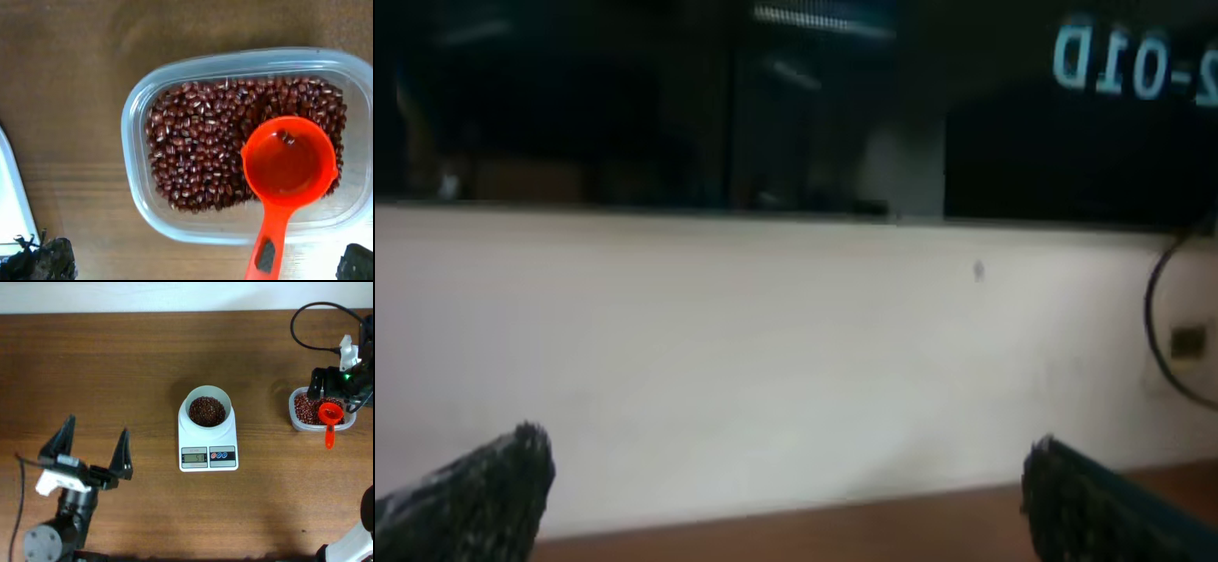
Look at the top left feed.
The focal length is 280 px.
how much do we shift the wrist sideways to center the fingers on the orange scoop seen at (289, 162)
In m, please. right by 0.054 meters
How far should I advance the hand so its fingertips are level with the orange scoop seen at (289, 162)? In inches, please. 4.0 inches
